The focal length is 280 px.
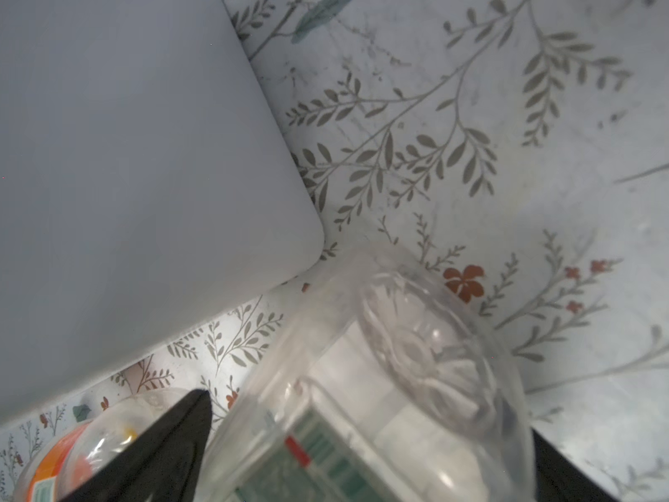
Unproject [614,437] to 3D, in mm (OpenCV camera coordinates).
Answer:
(88, 55, 87)

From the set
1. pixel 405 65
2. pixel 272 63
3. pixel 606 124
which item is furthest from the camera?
pixel 272 63

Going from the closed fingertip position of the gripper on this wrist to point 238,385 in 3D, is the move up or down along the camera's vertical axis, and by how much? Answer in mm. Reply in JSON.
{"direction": "down", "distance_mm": 21}

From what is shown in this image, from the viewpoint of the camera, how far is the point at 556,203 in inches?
3.35

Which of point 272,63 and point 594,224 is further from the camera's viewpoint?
point 272,63

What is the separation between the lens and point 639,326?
80mm

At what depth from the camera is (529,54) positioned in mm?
83

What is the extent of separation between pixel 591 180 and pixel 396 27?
79 mm

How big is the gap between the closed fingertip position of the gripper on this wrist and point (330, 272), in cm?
4.9

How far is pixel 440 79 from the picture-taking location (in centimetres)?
9.4

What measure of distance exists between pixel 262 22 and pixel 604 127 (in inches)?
5.18

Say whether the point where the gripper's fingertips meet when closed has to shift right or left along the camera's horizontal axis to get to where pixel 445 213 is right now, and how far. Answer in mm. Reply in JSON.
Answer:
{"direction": "right", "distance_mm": 38}

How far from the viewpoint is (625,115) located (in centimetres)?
7.5

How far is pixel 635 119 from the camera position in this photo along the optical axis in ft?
0.245

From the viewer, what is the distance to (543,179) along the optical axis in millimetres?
86

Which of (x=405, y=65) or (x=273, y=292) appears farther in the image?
(x=273, y=292)

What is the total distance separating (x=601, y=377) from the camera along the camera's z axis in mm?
86

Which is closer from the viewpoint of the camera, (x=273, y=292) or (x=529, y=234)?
(x=529, y=234)

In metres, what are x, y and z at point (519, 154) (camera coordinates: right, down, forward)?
(0.059, -0.029, 0.087)

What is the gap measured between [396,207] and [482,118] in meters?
0.039

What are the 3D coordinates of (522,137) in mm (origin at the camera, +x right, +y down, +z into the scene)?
(59, -34, 86)

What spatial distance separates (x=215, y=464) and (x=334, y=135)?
12.4 cm

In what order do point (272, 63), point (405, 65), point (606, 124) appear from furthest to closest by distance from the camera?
point (272, 63), point (405, 65), point (606, 124)

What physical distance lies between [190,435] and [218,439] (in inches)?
1.43

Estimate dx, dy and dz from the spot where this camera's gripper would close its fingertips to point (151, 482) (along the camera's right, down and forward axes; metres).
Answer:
(-0.045, 0.003, -0.027)

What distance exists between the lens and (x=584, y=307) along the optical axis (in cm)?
8.6
